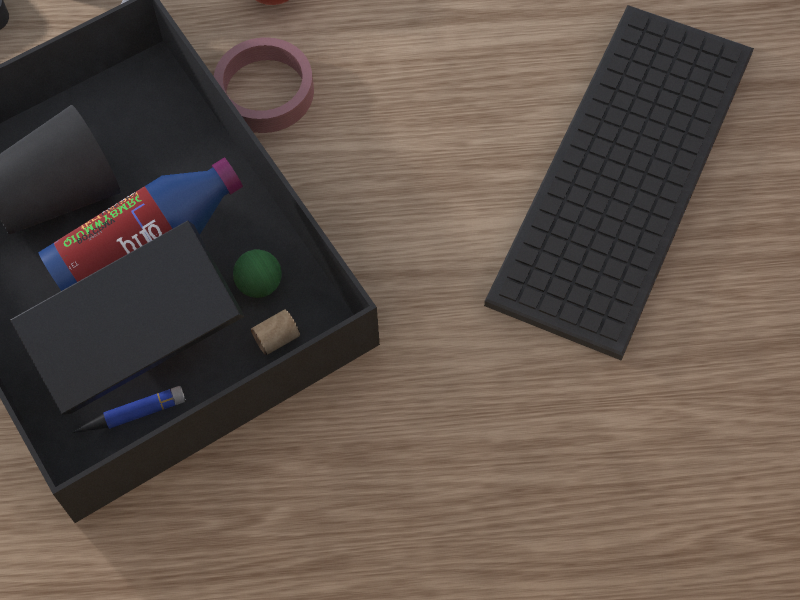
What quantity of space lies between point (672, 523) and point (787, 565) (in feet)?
0.32

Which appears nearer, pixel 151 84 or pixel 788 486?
pixel 788 486

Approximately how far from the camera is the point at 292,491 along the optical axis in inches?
45.93

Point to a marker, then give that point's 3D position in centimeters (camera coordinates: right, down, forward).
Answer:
[136, 410], at (-22.4, 9.4, 118.4)

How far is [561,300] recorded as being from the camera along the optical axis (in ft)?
4.02

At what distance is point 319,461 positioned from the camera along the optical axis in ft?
3.87

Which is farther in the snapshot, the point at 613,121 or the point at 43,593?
the point at 613,121

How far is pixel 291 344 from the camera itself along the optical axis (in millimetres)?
1224

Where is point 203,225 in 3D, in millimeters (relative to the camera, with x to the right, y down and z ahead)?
(-169, -64, 1193)

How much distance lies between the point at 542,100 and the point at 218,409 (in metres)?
0.45

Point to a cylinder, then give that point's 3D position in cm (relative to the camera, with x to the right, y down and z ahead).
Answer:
(275, 332), at (-10.8, 2.8, 120.1)

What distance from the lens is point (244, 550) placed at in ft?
3.75

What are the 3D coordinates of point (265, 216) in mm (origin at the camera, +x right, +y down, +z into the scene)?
(-124, -77, 1283)

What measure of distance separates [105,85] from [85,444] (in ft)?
1.22

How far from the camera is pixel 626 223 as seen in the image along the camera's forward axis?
1.26 meters

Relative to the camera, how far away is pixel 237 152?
131.5cm

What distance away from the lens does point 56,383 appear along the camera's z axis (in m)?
1.12

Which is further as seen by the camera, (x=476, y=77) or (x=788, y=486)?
(x=476, y=77)

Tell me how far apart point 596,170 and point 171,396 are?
437mm
